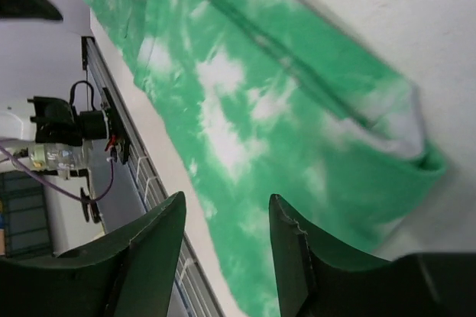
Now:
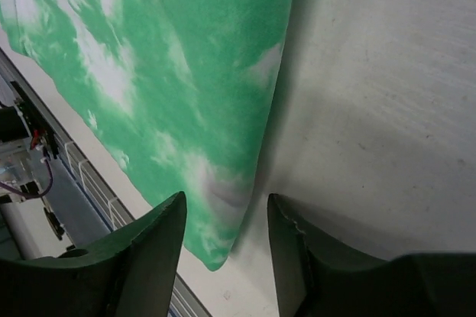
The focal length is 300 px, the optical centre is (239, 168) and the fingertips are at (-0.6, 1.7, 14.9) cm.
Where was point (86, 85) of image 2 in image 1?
[198, 140]
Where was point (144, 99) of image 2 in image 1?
[256, 178]
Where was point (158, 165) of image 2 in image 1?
[242, 231]
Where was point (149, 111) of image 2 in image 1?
[256, 189]
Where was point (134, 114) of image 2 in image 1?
[239, 182]
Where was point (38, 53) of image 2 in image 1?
[157, 94]
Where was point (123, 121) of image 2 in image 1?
[225, 182]
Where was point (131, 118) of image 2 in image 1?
[234, 184]
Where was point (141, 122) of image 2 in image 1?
[243, 191]
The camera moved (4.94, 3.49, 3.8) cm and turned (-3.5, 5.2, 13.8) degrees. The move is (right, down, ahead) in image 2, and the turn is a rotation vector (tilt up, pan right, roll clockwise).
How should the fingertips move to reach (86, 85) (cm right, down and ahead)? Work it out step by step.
In image 1: (198, 140)
Lens distortion: small
Corrected for the turn = (198, 140) rotated by (3.5, -5.2, -13.8) degrees = (162, 135)
Parallax in x = 162 - 86 = 76 px
Pixels from centre = 162 - 239 = -77 px
Depth = (focal length * move right - pixels from centre * move ahead) / parallax = (300 * 4.94 - (-77) * 3.8) / 76 = (1482 - (-292.6)) / 76 = 1774.6 / 76 = 23.3 cm
Right of the camera = (x - centre x) * depth / focal length = (86 - 239) * 23.3 / 300 = -11.9 cm
Down from the camera = (y - centre y) * depth / focal length = (85 - 168) * 23.3 / 300 = -6.4 cm
Offset = (right, down, depth) - fingertips = (-11.9, -6.4, 23.3) - (-0.6, 1.7, 14.9) = (-11.3, -8.1, 8.4) cm
Between the fingers? no
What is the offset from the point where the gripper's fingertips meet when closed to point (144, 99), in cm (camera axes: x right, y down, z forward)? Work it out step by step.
In image 1: (256, 178)
Lens distortion: small
Corrected for the turn = (256, 178) rotated by (3.5, -5.2, -13.8) degrees = (229, 159)
Parallax in x = 229 - 144 = 85 px
Pixels from centre = 229 - 239 = -10 px
Depth = (focal length * move right - pixels from centre * move ahead) / parallax = (300 * 4.94 - (-10) * 3.8) / 85 = (1482 - (-38)) / 85 = 1520 / 85 = 17.9 cm
Right of the camera = (x - centre x) * depth / focal length = (144 - 239) * 17.9 / 300 = -5.7 cm
Down from the camera = (y - centre y) * depth / focal length = (99 - 168) * 17.9 / 300 = -4.1 cm
Offset = (right, down, depth) - fingertips = (-5.7, -4.1, 17.9) - (-0.6, 1.7, 14.9) = (-5.1, -5.8, 3.0) cm
Between the fingers? no
